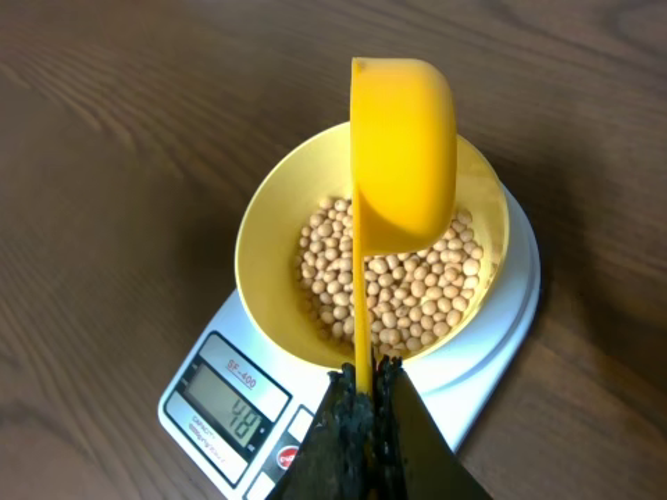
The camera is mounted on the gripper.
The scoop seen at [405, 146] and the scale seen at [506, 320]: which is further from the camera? the scale
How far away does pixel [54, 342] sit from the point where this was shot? 34.0 cm
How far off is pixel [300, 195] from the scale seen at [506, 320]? 11.7 cm
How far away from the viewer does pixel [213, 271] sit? 31.8 cm
